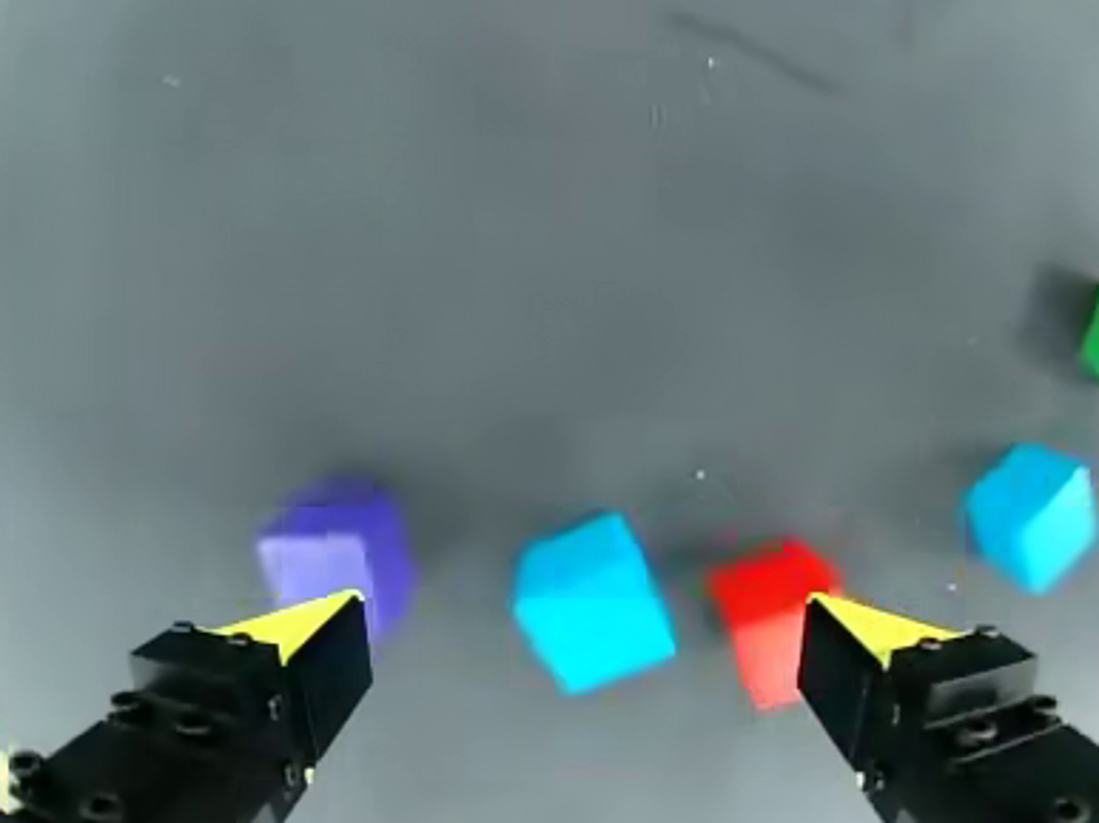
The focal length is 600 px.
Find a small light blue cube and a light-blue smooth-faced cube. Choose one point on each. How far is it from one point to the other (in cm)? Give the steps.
Small light blue cube: at (590, 613), depth ≈ 13.0 cm
Light-blue smooth-faced cube: at (1032, 514), depth ≈ 13.2 cm
Gap in the image plane ≈ 12.6 cm
Depth gap = 13.2 - 13.0 = 0.2 cm
Straight-line distance = √(gap in the image plane² + depth gap²) = √(12.6² + 0.2²) = 12.6 cm
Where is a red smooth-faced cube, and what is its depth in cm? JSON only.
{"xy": [761, 590], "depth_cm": 14.7}
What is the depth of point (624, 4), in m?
0.13
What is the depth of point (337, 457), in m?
0.15
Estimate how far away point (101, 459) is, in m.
0.15
